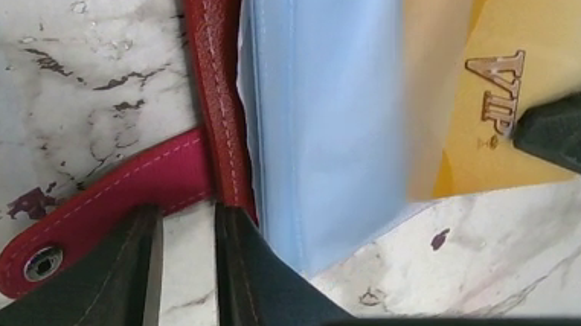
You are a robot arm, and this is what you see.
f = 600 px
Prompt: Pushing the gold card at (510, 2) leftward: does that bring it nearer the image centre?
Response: Yes

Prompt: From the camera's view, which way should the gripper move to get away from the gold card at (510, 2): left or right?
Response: Left

